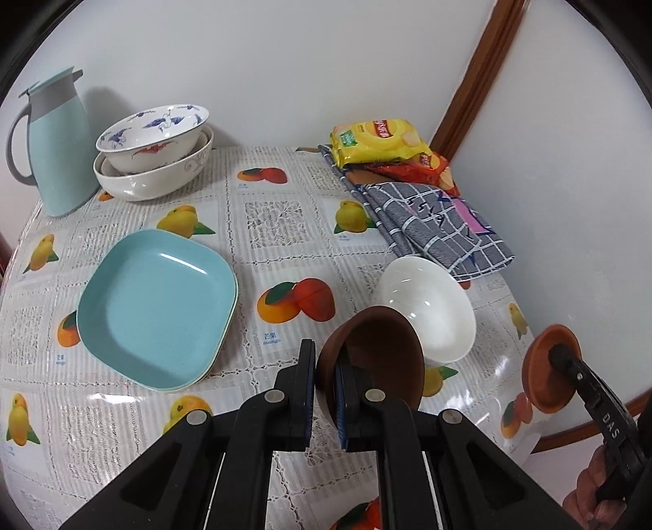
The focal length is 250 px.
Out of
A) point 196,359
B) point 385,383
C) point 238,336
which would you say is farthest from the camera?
point 238,336

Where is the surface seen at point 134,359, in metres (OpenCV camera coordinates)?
(-0.163, 0.066, 0.166)

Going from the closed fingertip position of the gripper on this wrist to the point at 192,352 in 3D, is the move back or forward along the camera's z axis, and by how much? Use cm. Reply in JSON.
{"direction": "forward", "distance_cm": 6.4}

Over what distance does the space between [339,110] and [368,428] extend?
1.829 feet

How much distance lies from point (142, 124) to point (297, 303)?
401 millimetres

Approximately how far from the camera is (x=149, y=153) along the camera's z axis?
0.726 feet

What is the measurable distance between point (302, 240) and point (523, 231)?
515mm

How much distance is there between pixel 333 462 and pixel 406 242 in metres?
0.281

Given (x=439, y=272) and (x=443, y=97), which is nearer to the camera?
(x=439, y=272)

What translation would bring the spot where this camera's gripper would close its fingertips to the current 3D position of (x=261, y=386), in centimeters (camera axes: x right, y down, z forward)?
(-5.3, 5.6, 7.4)

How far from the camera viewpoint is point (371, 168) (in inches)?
17.50

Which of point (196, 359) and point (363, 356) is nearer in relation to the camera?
point (363, 356)

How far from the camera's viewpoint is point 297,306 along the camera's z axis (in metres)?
0.258

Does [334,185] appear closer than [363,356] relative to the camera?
No

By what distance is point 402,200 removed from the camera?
1.190 feet

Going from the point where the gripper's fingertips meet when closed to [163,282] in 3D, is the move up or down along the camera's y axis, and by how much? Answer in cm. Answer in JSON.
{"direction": "up", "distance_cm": 3.6}

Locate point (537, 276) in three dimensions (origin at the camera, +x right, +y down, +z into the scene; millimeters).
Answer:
(498, -18, 418)

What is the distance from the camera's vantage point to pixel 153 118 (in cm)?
28.3

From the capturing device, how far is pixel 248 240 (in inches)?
11.46

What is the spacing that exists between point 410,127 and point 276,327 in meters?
0.432

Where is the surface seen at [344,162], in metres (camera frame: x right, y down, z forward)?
(0.042, -0.218, 0.411)

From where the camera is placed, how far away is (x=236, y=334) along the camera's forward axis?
0.225 m

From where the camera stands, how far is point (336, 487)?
165 millimetres

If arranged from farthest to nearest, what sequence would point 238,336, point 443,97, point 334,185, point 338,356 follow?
point 443,97 → point 334,185 → point 238,336 → point 338,356

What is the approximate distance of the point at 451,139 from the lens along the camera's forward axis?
1.763 ft

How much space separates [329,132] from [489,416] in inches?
23.23

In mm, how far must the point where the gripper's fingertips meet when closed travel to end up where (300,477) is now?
133
